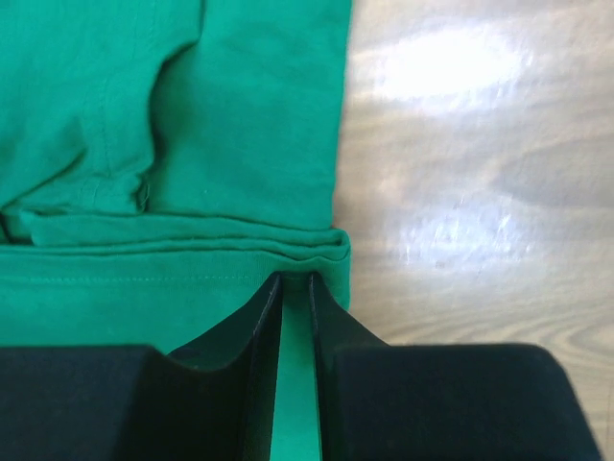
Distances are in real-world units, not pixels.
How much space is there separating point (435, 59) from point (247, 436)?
0.414 ft

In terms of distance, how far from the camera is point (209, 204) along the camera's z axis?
0.142m

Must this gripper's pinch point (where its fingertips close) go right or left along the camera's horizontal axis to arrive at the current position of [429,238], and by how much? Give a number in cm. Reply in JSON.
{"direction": "right", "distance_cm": 5.3}

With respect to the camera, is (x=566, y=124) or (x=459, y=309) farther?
(x=459, y=309)

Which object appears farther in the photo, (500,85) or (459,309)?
(459,309)

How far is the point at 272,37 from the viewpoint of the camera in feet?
0.410

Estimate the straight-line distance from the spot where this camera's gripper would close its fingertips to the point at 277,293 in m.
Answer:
0.022

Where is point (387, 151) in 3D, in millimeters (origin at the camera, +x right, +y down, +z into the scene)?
(28, -30, 138)

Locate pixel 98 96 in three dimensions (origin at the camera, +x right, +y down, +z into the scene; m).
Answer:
(-0.073, -0.047, 0.129)

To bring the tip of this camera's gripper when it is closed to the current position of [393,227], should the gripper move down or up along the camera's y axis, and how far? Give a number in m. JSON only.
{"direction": "up", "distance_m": 0.022}

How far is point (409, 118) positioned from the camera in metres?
0.134

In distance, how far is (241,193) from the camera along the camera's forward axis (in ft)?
0.462

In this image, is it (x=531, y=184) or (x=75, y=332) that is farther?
(x=75, y=332)

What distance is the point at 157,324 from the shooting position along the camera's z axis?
15.9 cm

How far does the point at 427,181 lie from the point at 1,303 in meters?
0.183

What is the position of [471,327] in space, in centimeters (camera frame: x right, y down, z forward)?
(6.7, 4.0, 15.5)

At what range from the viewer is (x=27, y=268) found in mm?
152

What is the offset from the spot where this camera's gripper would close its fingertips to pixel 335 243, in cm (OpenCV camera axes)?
(1.6, -1.5, -0.5)

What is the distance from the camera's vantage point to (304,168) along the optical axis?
0.454 ft

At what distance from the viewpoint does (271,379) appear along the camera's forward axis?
108 millimetres

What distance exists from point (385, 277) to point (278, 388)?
0.067 meters

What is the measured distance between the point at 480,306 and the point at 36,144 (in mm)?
180

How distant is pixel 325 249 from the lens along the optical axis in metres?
0.143

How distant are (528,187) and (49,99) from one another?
0.177 m

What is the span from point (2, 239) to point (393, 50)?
0.169 metres
